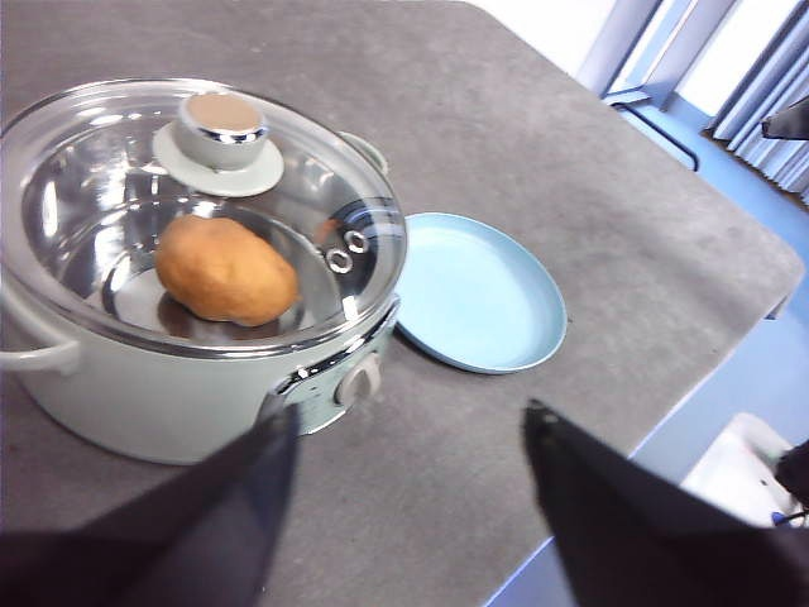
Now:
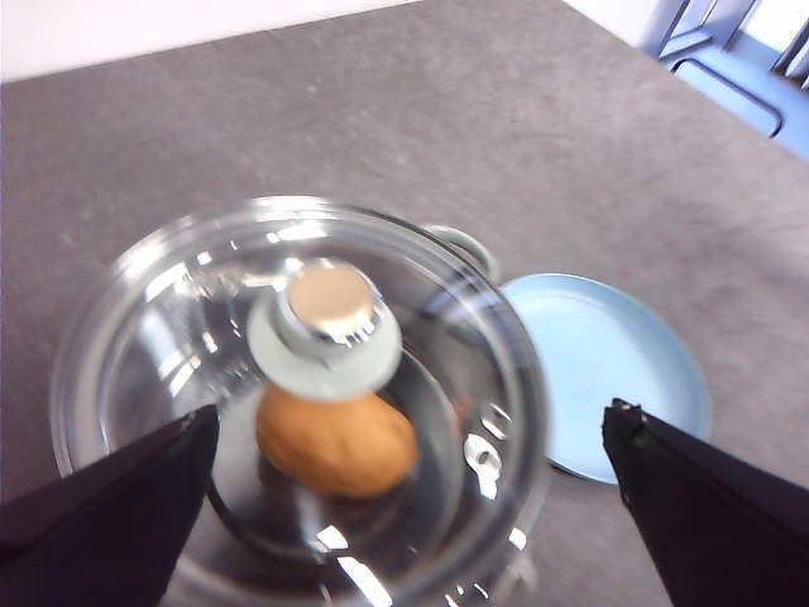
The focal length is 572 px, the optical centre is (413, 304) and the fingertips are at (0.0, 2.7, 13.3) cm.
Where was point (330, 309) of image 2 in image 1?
[223, 124]
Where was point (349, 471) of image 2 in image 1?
[232, 290]
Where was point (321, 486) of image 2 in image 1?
[209, 309]
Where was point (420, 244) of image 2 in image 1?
[315, 135]
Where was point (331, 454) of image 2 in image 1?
[218, 272]
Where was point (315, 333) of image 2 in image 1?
[206, 131]
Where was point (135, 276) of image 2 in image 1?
[69, 109]
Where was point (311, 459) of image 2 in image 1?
[200, 274]
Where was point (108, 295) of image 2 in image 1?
[44, 117]
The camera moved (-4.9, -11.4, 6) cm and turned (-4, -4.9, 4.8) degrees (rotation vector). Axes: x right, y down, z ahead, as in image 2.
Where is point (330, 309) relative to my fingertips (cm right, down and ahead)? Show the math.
Match in image 1: (223, 124)
Lens distortion: small
Without the rotation = (223, 124) rotated by (4, 4.9, -4.8) degrees = (256, 99)
Disparity in y = 99 - 309 = -210 px
Pixels from centre = 99 - 304 = -205 px
Depth = (focal length · move down - pixels from centre · move ahead) / disparity = (572 · (-11.4) - (-205) · 6) / (-210) = (-6520.8 - (-1230)) / (-210) = -5290.8 / (-210) = 25.2 cm
Right of the camera = (x - centre x) · depth / focal length = (330 - 413) · 25.2 / 572 = -3.7 cm
Down from the camera = (y - centre y) · depth / focal length = (309 - 304) · 25.2 / 572 = 0.2 cm
From the fingertips = (right, down, depth) - fingertips = (-3.7, 0.2, 25.2) - (0.0, 2.7, 13.3) = (-3.7, -2.5, 11.9) cm
Between the fingers? no
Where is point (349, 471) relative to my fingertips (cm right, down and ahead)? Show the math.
Match in image 1: (232, 290)
Lens distortion: small
Without the rotation = (232, 290) rotated by (4, 4.9, -4.8) degrees = (282, 264)
Disparity in y = 264 - 471 = -207 px
Pixels from centre = 264 - 304 = -40 px
Depth = (focal length · move down - pixels from centre · move ahead) / disparity = (572 · (-11.4) - (-40) · 6) / (-207) = (-6520.8 - (-240)) / (-207) = -6280.8 / (-207) = 30.3 cm
Right of the camera = (x - centre x) · depth / focal length = (349 - 413) · 30.3 / 572 = -3.4 cm
Down from the camera = (y - centre y) · depth / focal length = (471 - 304) · 30.3 / 572 = 8.8 cm
From the fingertips = (right, down, depth) - fingertips = (-3.4, 8.8, 30.3) - (0.0, 2.7, 13.3) = (-3.4, 6.1, 17.0) cm
Between the fingers? no
